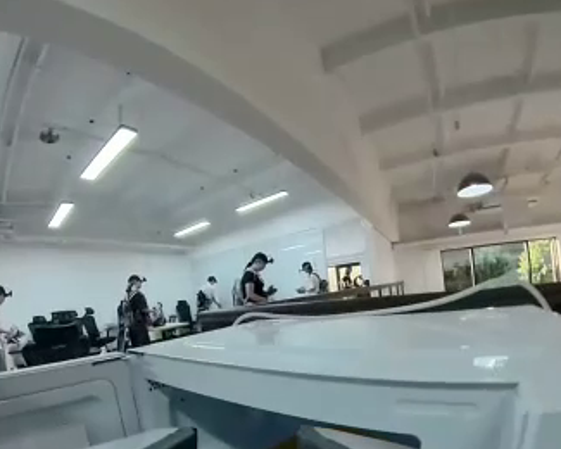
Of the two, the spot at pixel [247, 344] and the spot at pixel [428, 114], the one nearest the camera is the spot at pixel [247, 344].
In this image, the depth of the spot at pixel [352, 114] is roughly 4.22 meters.
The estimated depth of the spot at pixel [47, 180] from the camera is 3.71 meters.
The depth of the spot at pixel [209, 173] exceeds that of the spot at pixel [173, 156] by 0.92 meters.
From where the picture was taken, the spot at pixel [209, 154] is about 4.76 meters away.
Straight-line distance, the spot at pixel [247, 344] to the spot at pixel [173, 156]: 4.78 meters.
